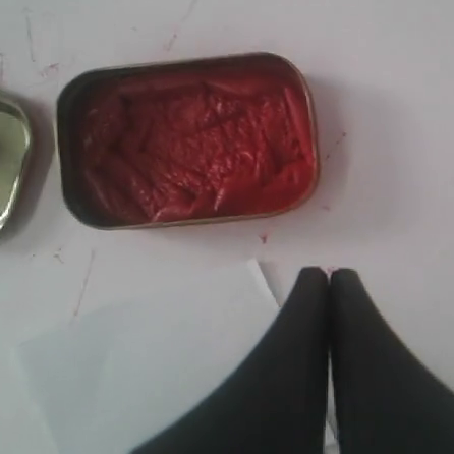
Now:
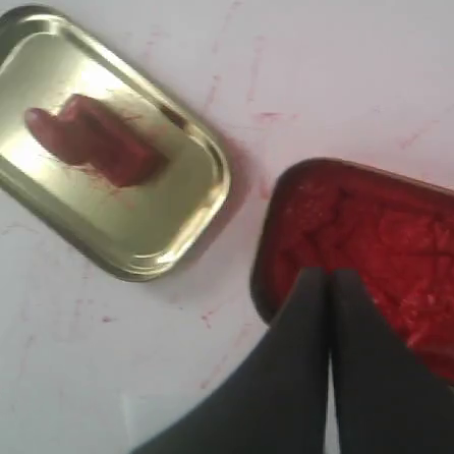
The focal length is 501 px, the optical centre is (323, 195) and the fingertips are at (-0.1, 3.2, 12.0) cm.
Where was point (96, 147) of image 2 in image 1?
out of view
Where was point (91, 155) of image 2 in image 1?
out of view
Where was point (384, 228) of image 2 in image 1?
[172, 118]
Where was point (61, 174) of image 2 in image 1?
out of view
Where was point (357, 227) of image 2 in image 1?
[151, 126]
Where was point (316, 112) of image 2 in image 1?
[90, 49]
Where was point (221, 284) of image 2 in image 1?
[61, 221]
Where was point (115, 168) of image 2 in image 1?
out of view
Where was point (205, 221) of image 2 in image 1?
[18, 174]
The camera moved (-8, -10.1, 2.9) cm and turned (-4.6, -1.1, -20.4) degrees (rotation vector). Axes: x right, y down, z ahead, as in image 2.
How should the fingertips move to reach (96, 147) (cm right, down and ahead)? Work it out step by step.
Same point in image 1: out of view, so can't triangulate
Depth: about 23.6 cm
Right of the camera = (x - centre x) * depth / focal length = (96 - 323) * 23.6 / 501 = -10.7 cm
Down from the camera = (y - centre y) * depth / focal length = (147 - 195) * 23.6 / 501 = -2.3 cm
Offset = (right, down, depth) - fingertips = (-10.7, -2.3, 23.6) - (-0.1, 3.2, 12.0) = (-10.6, -5.5, 11.6) cm
Between the fingers? no
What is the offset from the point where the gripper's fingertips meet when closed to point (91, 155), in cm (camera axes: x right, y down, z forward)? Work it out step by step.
Same point in image 1: out of view, so can't triangulate
Depth: about 23.7 cm
Right of the camera = (x - centre x) * depth / focal length = (91 - 323) * 23.7 / 501 = -11.0 cm
Down from the camera = (y - centre y) * depth / focal length = (155 - 195) * 23.7 / 501 = -1.9 cm
Offset = (right, down, depth) - fingertips = (-11.0, -1.9, 23.7) - (-0.1, 3.2, 12.0) = (-10.9, -5.1, 11.7) cm
Between the fingers? no
